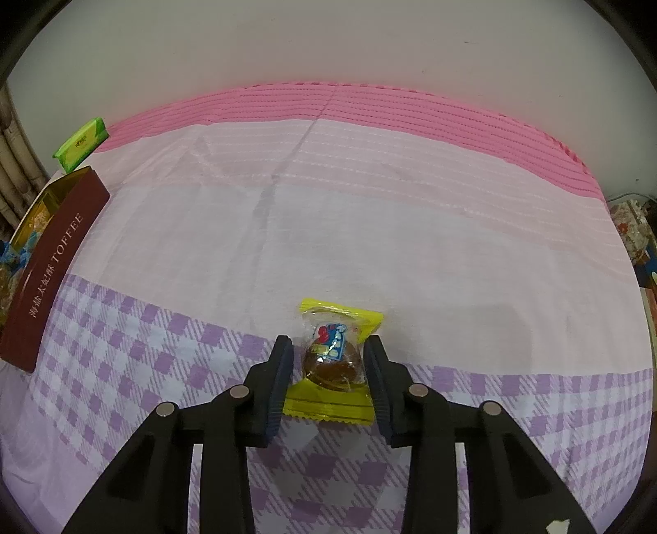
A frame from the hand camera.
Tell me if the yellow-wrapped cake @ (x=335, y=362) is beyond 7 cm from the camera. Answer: Yes.
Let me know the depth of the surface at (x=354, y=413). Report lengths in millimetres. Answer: Depth: 105 mm.
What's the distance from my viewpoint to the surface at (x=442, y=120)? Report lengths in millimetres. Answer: I'd say 266 mm.
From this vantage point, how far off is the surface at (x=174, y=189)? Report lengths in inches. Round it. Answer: 8 in.
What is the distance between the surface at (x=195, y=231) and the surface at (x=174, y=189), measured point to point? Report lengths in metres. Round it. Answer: I get 0.08 m.
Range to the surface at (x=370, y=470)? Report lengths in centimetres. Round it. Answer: Roughly 9 cm from the viewpoint.
